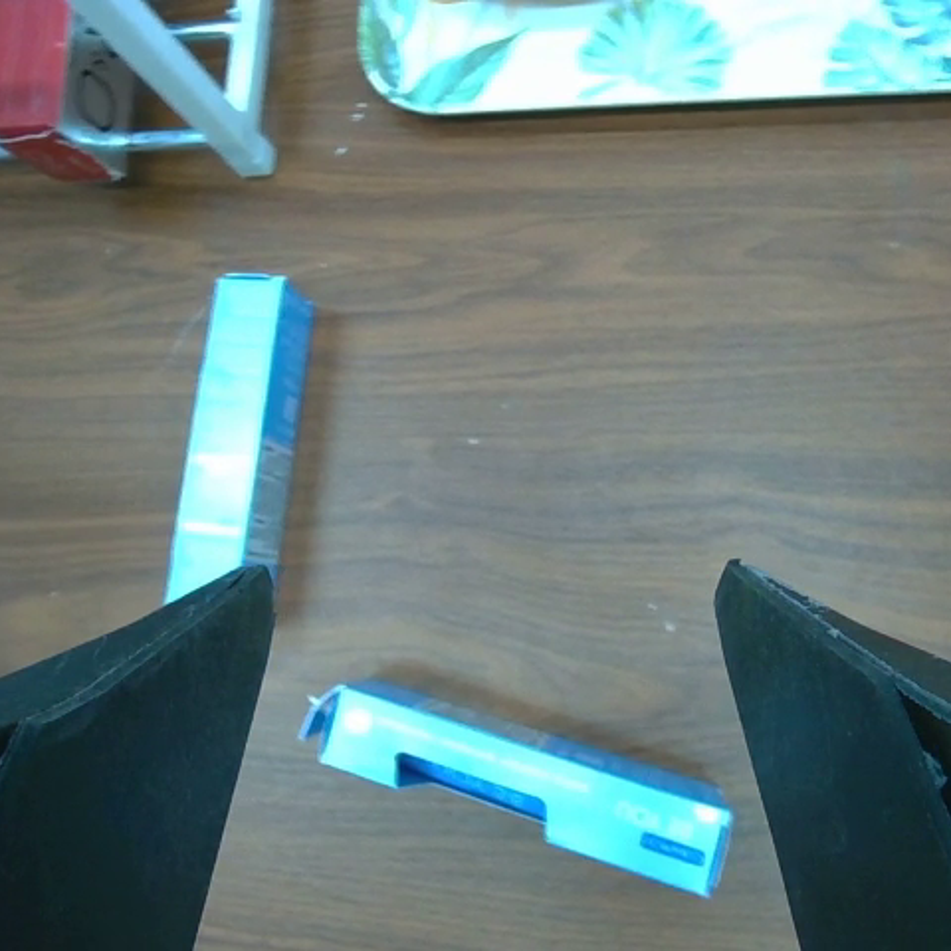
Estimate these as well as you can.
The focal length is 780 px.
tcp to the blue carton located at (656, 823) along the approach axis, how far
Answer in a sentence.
Looking down the gripper's axis, the fingertips are behind the blue carton located at (656, 823) by 0.7cm.
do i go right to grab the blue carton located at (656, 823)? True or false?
true
